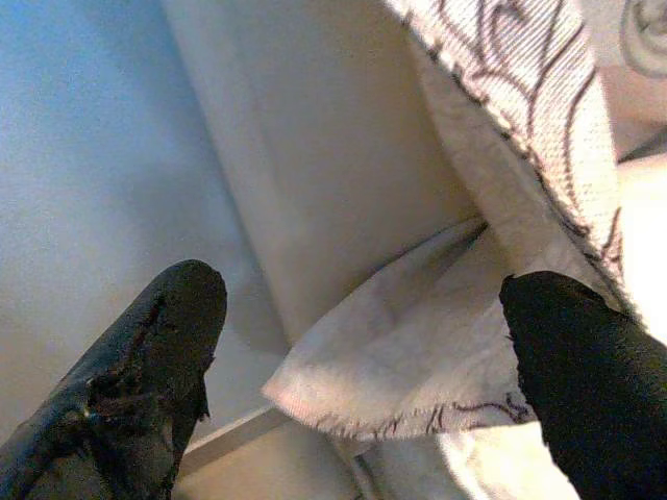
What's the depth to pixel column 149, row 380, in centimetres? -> About 6.6 cm
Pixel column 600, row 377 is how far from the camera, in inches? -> About 2.7 in
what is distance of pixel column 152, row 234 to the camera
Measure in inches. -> About 15.1 in
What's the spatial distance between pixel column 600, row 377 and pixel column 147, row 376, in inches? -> About 2.8 in
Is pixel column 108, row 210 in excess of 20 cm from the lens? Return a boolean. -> True
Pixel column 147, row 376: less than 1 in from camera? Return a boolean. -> False
